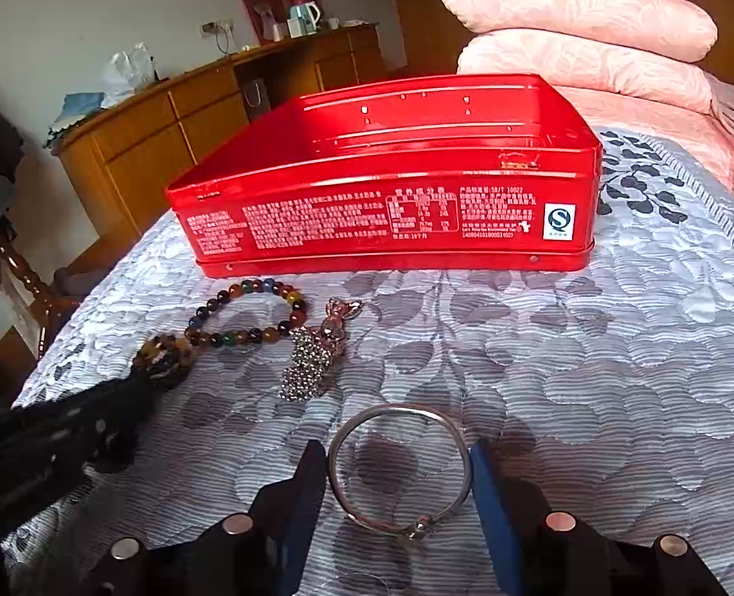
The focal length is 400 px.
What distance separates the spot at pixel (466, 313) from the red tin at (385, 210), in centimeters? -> 6.4 cm.
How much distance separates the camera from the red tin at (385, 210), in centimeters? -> 19.5 cm.
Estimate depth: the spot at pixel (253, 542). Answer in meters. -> 0.065 m.
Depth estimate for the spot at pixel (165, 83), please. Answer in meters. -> 1.334 m.
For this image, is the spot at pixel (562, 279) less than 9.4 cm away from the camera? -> Nope.
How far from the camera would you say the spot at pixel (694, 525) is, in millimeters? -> 80 mm.
